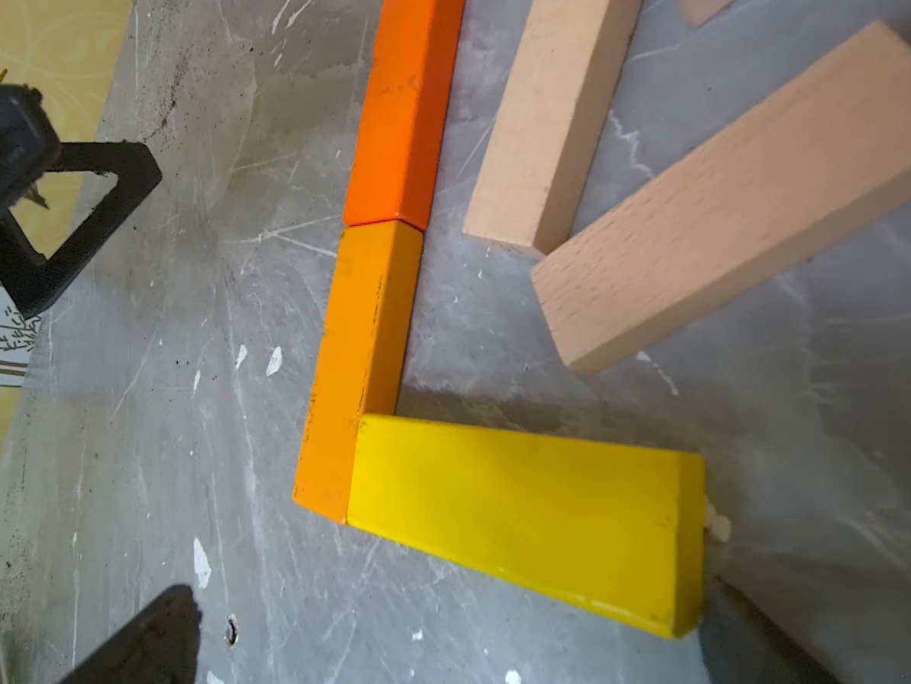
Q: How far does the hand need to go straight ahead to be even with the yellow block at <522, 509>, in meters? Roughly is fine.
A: 0.02 meters.
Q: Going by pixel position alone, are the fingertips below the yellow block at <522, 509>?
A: Yes.
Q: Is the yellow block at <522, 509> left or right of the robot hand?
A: Right.
